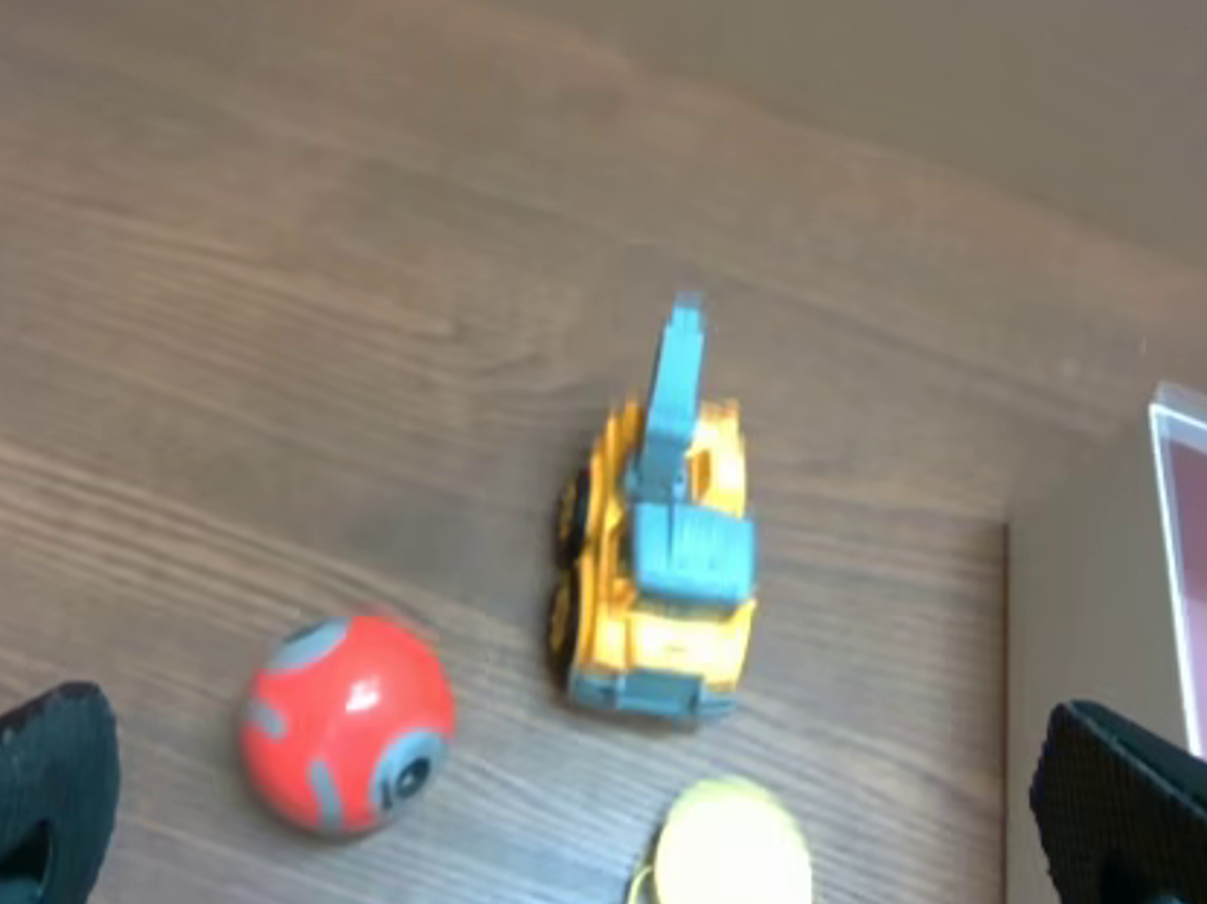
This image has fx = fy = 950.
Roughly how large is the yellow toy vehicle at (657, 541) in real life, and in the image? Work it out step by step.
True size ≈ 13.5 cm
Edges: (645, 714), (674, 311)
Size in the image = √((674 - 645)² + (714 - 311)²) = 404 px
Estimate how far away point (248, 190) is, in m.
0.424
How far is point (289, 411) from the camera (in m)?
0.362
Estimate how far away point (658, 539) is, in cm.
28.9
